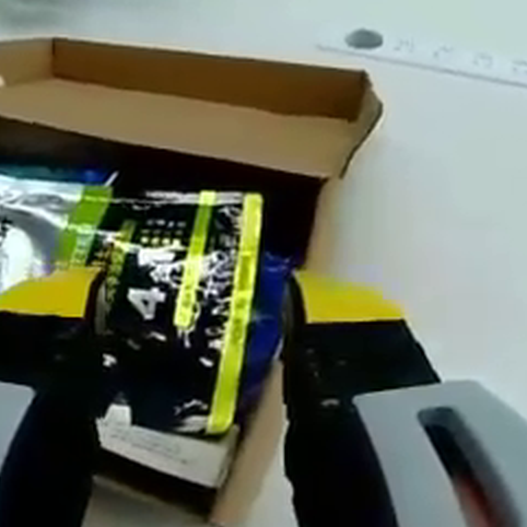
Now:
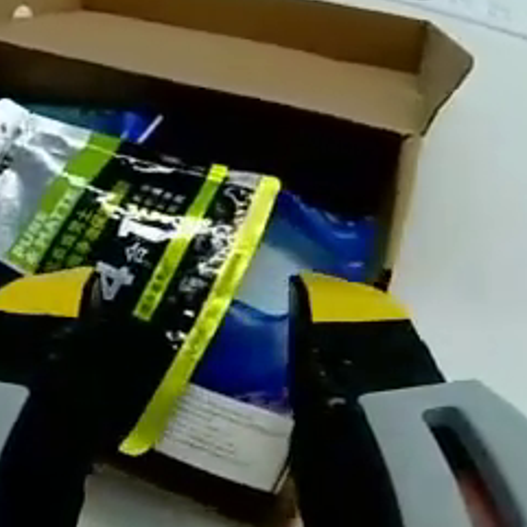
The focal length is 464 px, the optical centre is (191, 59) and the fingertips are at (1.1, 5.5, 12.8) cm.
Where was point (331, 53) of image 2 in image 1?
[274, 108]
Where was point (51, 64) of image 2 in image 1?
[23, 130]
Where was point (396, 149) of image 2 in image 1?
[318, 192]
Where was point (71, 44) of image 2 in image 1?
[40, 111]
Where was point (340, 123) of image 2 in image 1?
[267, 172]
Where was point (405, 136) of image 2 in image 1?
[324, 180]
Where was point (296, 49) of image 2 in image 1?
[243, 106]
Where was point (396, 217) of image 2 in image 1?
[315, 255]
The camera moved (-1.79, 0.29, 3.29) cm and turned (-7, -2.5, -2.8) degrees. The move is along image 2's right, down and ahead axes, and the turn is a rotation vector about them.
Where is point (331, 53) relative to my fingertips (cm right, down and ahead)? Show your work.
Match in image 1: (274, 108)
Lens distortion: too large to triangulate
Estimated depth: about 32.1 cm
Right of the camera: about 10.0 cm
Down from the camera: about -0.4 cm
From the fingertips = (right, down, depth) - fingertips = (10.0, -0.4, 32.1) - (1.1, 5.5, 12.8) = (8.9, -5.9, 19.3) cm
Would the fingertips close on that exact spot? no
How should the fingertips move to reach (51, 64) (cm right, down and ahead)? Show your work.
Match in image 1: (23, 130)
Lens distortion: small
Without the rotation = (23, 130) rotated by (7, 2.5, 2.8) degrees = (45, 65)
Shift in x = 45 - 51 = -6 px, too small to triangulate
Estimated depth: about 25.1 cm
Right of the camera: about -7.8 cm
Down from the camera: about 0.3 cm
From the fingertips = (right, down, depth) - fingertips = (-7.8, 0.3, 25.1) - (1.1, 5.5, 12.8) = (-8.9, -5.2, 12.3) cm
Would the fingertips close on that exact spot? no
